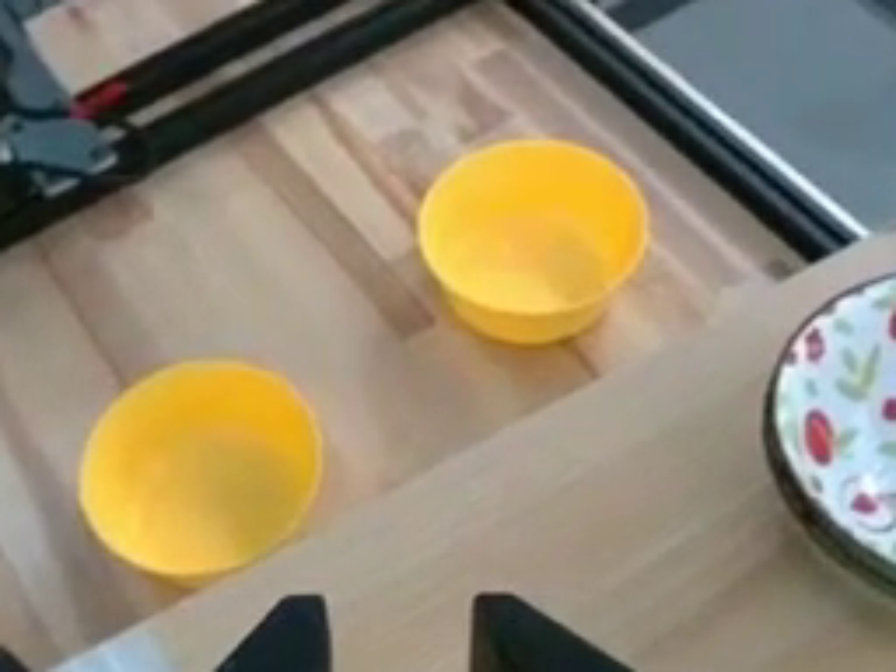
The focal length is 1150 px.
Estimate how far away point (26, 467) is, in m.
0.62
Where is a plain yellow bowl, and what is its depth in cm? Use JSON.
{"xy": [201, 456], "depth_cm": 59.1}
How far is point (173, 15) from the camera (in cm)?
78.9
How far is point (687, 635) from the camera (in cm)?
37.9
